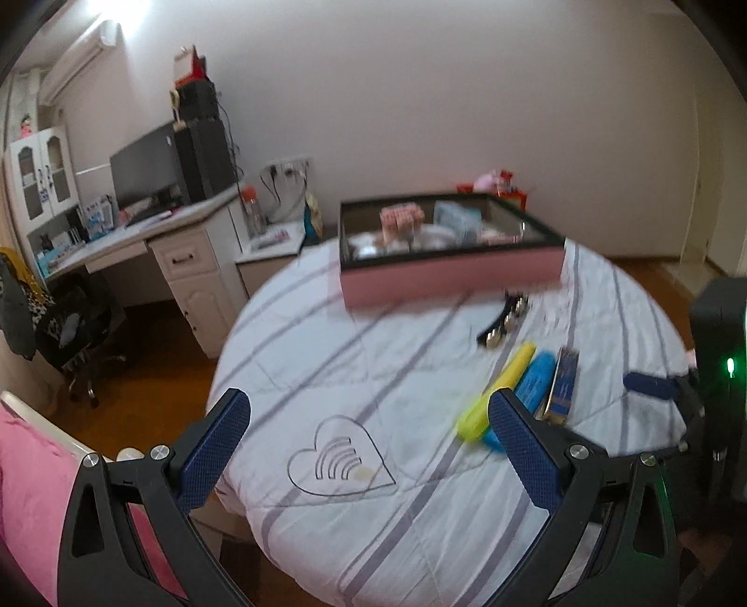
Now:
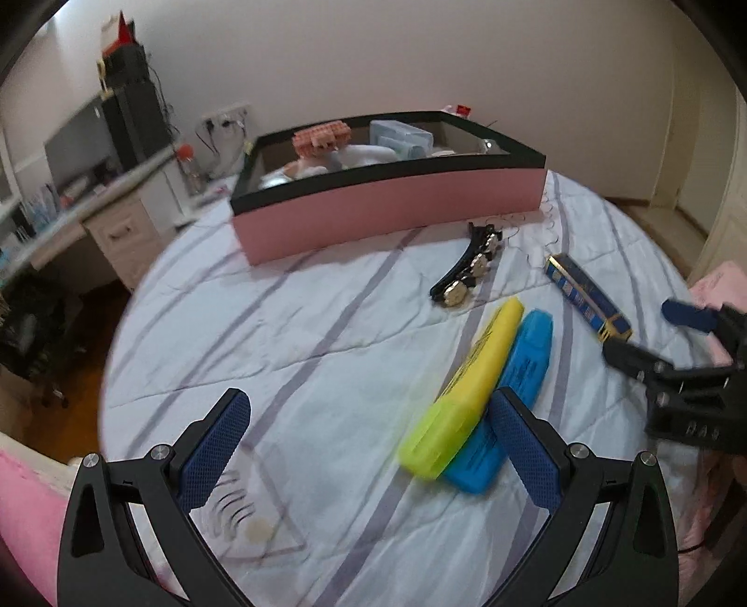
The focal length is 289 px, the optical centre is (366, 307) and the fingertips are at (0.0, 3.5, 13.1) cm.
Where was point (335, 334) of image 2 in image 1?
[415, 360]
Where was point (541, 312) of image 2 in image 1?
[547, 352]
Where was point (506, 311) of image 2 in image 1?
[523, 351]
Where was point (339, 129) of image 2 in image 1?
[416, 213]
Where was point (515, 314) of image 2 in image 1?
[529, 353]
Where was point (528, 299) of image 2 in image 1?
[540, 345]
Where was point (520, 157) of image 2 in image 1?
[546, 242]
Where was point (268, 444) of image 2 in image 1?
[373, 422]
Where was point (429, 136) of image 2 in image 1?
[478, 213]
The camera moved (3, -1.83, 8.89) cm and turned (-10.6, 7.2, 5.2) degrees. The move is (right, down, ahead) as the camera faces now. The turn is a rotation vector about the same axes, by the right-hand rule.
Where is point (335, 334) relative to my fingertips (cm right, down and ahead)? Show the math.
In image 1: (415, 360)
Lens distortion: small
Without the rotation = (415, 360) rotated by (10.6, -7.2, -5.2) degrees = (380, 303)
Shift in x = 380 − 335 = 45 px
Pixels from centre = 380 − 366 = 14 px
Depth = (focal length × move right − pixels from centre × move ahead) / shift = (289 × 3 − 14 × 8.89) / 45 = (867 − 124.46) / 45 = 742.54 / 45 = 16.5 cm
Right of the camera = (x − centre x) × depth / focal length = (335 − 366) × 16.5 / 289 = -1.8 cm
Down from the camera = (y − centre y) × depth / focal length = (334 − 307) × 16.5 / 289 = 1.5 cm
From the fingertips = (right, down, depth) − fingertips = (-1.8, 1.5, 16.5) − (0.0, 3.5, 13.1) = (-1.8, -2.0, 3.4) cm
Between the fingers? no
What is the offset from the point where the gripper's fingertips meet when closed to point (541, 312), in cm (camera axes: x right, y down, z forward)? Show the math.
In image 1: (547, 352)
Lens distortion: too large to triangulate
Depth by eye ≈ 14.0 cm
Right of the camera ≈ 9.8 cm
Down from the camera ≈ 0.3 cm
From the fingertips = (right, down, depth) − fingertips = (9.8, 0.3, 14.0) − (0.0, 3.5, 13.1) = (9.8, -3.2, 0.9) cm
Between the fingers? no
